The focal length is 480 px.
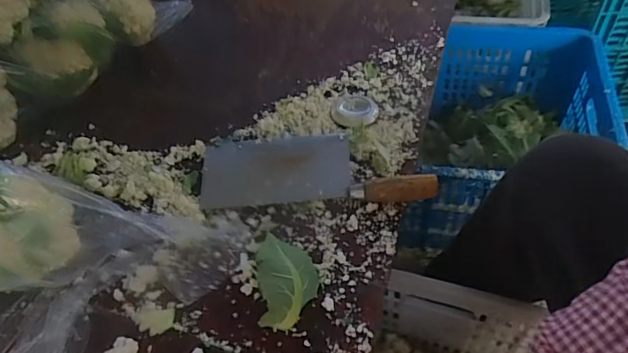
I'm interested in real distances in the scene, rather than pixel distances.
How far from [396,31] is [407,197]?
316 millimetres

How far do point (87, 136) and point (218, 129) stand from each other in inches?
7.25

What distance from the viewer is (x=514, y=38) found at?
0.84 metres

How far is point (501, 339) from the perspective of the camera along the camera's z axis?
0.63 m

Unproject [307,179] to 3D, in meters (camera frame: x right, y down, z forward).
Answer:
(-0.008, 0.003, 0.571)

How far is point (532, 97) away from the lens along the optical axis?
89.5 cm

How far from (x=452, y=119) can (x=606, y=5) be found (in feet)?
1.05

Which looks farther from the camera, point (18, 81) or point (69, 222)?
point (18, 81)

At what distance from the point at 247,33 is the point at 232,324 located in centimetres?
48.7

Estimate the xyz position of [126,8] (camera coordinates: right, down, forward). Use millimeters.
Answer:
(-268, -242, 685)

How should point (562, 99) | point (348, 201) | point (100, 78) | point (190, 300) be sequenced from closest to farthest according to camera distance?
point (190, 300)
point (348, 201)
point (100, 78)
point (562, 99)

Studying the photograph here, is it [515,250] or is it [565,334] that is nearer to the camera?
[565,334]

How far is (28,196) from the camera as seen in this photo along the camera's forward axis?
0.49 m

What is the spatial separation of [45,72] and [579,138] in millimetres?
644

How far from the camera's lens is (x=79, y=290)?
19.61 inches

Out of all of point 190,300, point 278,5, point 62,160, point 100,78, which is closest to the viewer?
point 190,300

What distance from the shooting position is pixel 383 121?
24.80 inches

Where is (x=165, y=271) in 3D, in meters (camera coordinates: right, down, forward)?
(-0.159, 0.102, 0.512)

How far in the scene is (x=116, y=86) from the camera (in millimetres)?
694

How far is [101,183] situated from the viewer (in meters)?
0.59

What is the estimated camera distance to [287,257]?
0.50 meters

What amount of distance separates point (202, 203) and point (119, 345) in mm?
175

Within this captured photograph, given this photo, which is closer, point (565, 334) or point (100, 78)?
point (565, 334)
